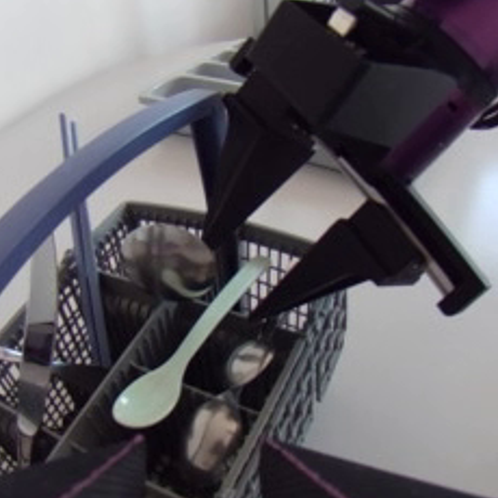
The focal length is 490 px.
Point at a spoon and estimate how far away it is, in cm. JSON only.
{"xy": [165, 256], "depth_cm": 26.3}
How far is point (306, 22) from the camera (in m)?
0.130
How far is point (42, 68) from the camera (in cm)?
75.4
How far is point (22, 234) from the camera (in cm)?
14.5
